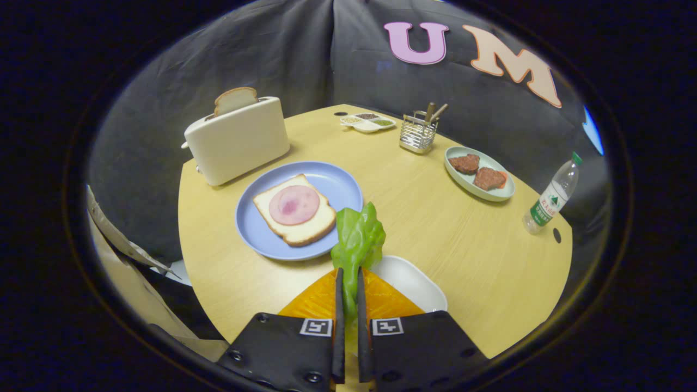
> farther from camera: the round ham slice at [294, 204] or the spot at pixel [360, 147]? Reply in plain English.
Between the round ham slice at [294, 204] and the spot at pixel [360, 147], the greater distance from the camera belongs to the spot at pixel [360, 147].
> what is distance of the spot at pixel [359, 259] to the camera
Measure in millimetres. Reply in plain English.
From the lens, the spot at pixel [359, 259] is about 138 millimetres away.
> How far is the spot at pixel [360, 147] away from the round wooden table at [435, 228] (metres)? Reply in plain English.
The Euclidean distance from the spot at pixel [360, 147] to the round wooden table at [435, 228] measures 0.299 metres.
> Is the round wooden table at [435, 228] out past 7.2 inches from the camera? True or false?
true
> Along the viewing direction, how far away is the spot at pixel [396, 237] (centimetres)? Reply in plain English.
The spot at pixel [396, 237] has a depth from the camera of 26.6 centimetres.
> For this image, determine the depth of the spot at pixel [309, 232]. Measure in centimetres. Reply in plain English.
The distance from the camera to the spot at pixel [309, 232] is 23.3 centimetres.
